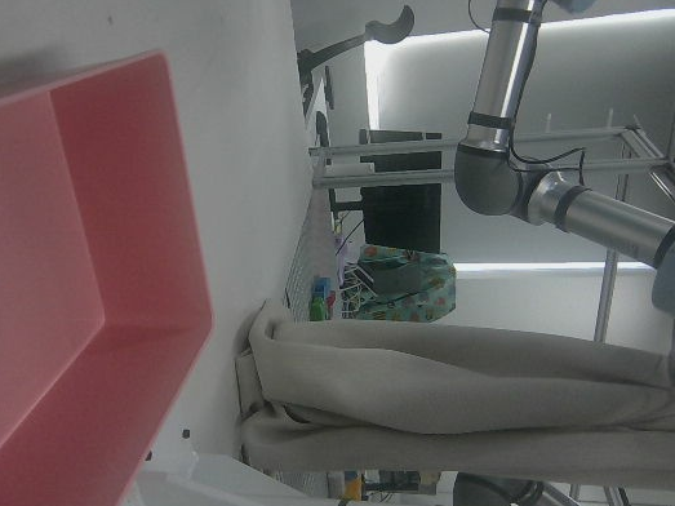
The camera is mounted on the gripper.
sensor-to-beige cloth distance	0.875 meters
